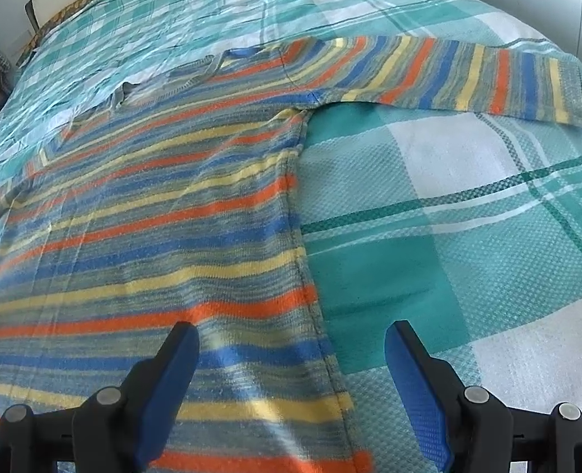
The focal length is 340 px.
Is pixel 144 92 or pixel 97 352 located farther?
pixel 144 92

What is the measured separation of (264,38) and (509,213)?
0.40 m

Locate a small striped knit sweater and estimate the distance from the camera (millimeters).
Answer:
(151, 234), 226 millimeters

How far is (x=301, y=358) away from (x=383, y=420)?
46mm

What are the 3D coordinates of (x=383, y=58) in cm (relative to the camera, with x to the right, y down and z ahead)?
(9.2, -17.7, 30.2)

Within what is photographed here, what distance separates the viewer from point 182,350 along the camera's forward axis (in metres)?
0.10

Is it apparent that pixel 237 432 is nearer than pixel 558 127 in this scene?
Yes

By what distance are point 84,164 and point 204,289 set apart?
0.27m

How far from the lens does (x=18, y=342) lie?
19.2 cm

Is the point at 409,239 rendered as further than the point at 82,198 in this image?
No

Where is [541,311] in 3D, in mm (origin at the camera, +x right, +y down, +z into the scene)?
(114, 34, 124)

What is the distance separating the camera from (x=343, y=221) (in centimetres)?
19.5

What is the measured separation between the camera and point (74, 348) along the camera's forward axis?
17.9 centimetres

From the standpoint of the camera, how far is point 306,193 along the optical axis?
21.5 cm

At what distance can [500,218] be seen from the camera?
6.50 inches

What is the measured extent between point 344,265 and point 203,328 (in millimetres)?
79

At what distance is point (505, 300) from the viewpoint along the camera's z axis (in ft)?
0.45

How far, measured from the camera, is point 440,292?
15.1 cm
